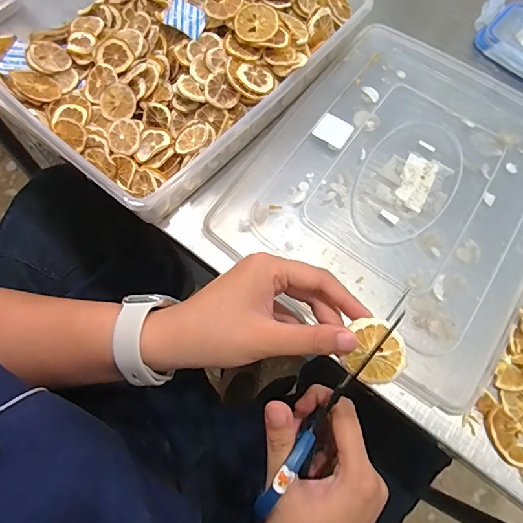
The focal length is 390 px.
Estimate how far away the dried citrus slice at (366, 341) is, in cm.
25.8
